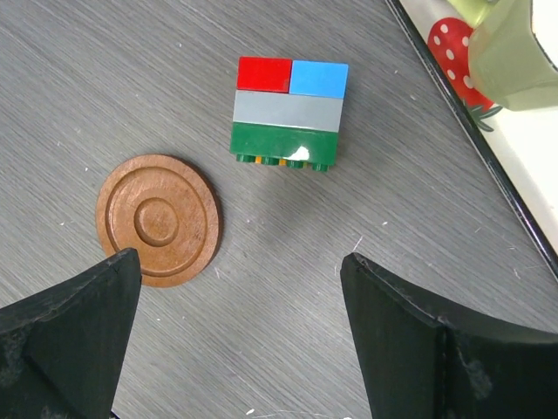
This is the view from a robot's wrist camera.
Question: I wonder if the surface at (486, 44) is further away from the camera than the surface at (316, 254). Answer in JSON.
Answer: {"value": false}

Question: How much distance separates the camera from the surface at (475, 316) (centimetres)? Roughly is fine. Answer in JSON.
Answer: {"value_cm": 9}

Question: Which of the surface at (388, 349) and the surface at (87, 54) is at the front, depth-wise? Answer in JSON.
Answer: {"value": "surface at (388, 349)"}

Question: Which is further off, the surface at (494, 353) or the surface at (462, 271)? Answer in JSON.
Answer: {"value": "surface at (462, 271)"}

